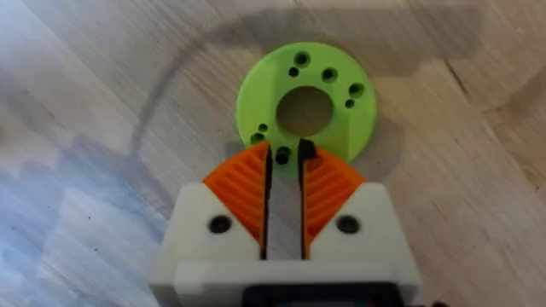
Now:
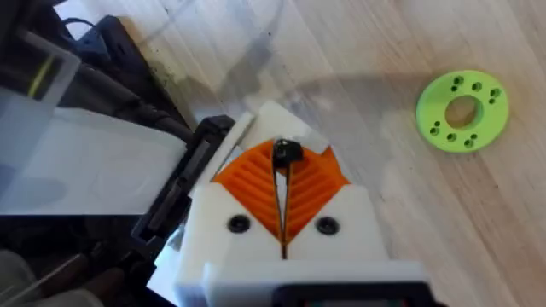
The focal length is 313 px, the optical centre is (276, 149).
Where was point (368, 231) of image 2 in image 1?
on the gripper
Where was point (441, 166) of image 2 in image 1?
hidden
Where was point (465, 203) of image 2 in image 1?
hidden
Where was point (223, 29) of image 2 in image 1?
out of view
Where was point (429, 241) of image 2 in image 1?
out of view
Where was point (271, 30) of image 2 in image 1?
out of view
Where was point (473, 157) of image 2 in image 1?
hidden
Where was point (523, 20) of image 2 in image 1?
out of view
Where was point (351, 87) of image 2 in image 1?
[137, 103]
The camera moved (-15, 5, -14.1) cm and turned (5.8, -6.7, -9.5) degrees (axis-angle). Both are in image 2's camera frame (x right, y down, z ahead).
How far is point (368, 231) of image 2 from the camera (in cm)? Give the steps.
Same point in image 1: it moves with the camera, so can't triangulate
Estimated depth ≈ 13.1 cm
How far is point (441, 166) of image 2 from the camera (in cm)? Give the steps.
Same point in image 1: hidden, so can't triangulate
Estimated depth ≈ 35.9 cm
